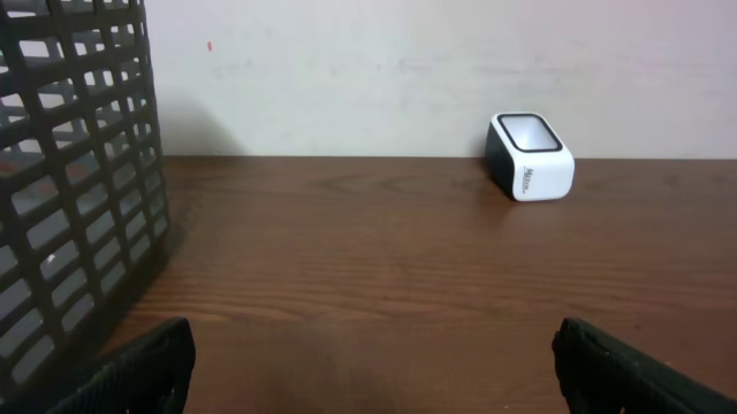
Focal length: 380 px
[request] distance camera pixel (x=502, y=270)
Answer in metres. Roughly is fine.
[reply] 0.38 m.
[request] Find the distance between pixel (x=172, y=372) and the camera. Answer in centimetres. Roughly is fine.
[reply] 9 cm.
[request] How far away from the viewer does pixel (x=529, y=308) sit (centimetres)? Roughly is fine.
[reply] 34 cm.
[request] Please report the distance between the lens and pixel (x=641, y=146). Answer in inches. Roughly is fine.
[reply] 25 in.
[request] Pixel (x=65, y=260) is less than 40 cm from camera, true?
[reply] Yes.
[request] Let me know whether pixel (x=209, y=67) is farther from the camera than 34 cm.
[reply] Yes.
